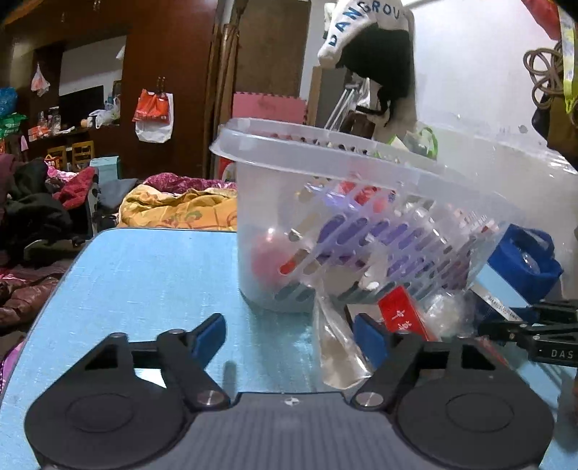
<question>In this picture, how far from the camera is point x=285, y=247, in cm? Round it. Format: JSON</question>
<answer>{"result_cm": 18}</answer>
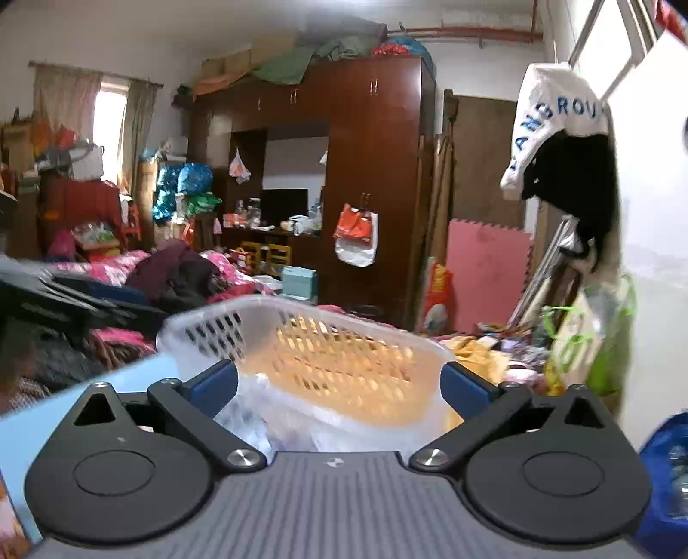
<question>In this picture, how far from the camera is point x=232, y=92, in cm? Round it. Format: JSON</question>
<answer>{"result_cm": 279}</answer>
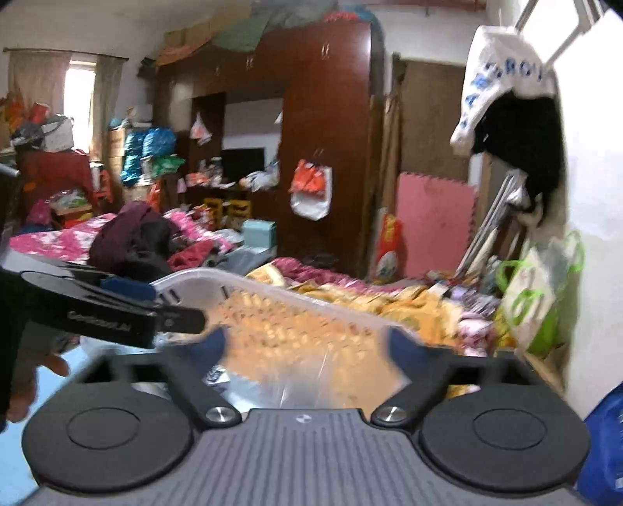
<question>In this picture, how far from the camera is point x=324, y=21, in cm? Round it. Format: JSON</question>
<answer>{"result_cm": 188}</answer>
